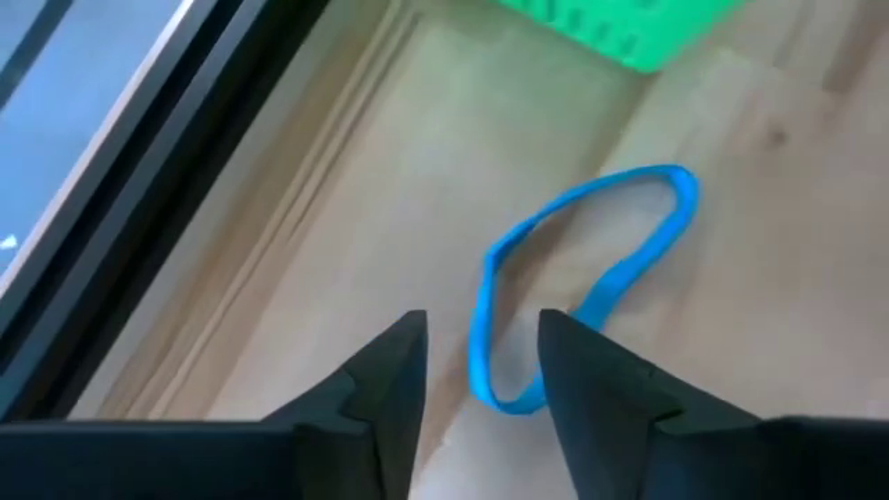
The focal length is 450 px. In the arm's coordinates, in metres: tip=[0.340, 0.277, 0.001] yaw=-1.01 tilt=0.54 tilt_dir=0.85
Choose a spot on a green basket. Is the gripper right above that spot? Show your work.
Green basket: pixel (636, 29)
Where the gripper would land: (491, 332)
Gap right in the picture ≈ 0.035 m
Gap up in the picture ≈ 0.065 m
Picture right, in the arm's axes = (cos(yaw), sin(yaw)) = (cos(-1.01), sin(-1.01)) = (0.532, -0.847)
Picture up, in the arm's axes = (-sin(yaw), cos(yaw)) = (0.847, 0.532)
Move = gap right × picture right + gap up × picture up = 0.035 × (0.532, -0.847) + 0.065 × (0.847, 0.532) = (0.074, 0.005) m
Goal = tip + move = (0.340, 0.277) + (0.074, 0.005) = (0.414, 0.282) m
Length of the move = √(0.074² + 0.005²) = 0.074 m
Lined up (within 0.02 m)? 0.074 ≥ 0.02, so no
